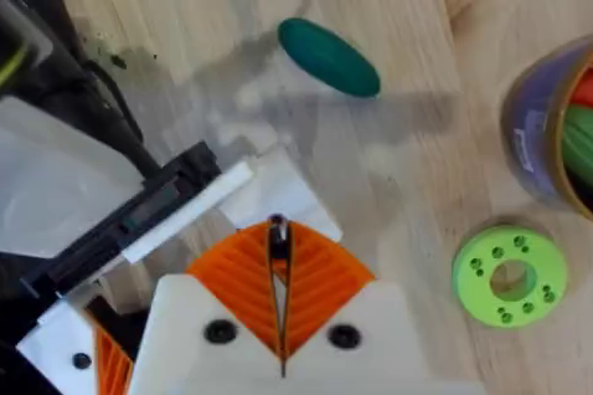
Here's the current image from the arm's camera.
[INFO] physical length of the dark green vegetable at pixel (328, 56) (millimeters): 92
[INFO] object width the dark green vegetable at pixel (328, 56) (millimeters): 34
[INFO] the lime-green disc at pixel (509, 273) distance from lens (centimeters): 39
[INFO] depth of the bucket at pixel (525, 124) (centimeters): 32
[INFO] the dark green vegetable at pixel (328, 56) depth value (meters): 0.34
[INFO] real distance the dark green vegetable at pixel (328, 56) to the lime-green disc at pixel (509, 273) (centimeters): 24
